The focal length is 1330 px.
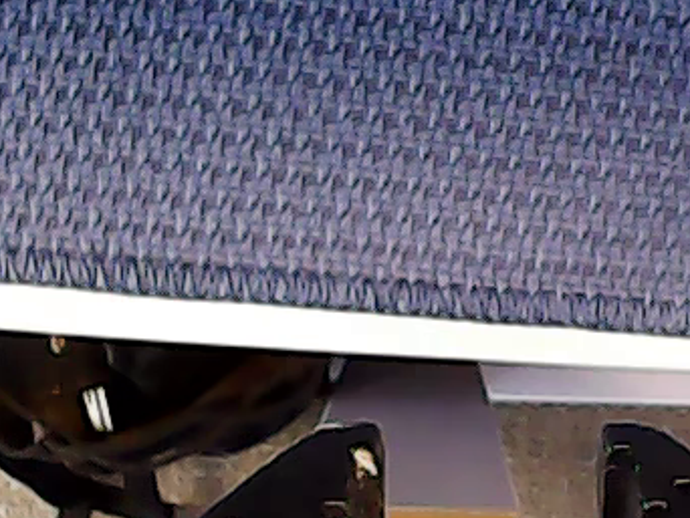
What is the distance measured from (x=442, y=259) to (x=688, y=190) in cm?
5.4

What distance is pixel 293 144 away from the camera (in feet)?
0.902

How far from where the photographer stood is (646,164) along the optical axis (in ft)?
0.893

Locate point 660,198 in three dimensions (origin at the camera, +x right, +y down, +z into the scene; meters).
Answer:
(0.066, -0.013, 0.273)

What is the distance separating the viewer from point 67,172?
0.278 meters

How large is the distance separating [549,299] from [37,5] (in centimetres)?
12.2

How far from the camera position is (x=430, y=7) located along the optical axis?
0.268 m

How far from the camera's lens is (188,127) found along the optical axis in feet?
0.903

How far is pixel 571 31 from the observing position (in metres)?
0.268

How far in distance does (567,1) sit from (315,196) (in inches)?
2.59

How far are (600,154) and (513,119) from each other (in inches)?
0.77

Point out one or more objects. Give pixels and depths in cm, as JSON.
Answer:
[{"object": "blue carpet strip", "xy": [392, 85], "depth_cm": 27.2}]

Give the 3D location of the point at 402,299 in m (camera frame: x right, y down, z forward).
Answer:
(0.012, 0.008, 0.280)

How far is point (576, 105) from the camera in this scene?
27.1 cm

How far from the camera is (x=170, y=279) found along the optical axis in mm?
281
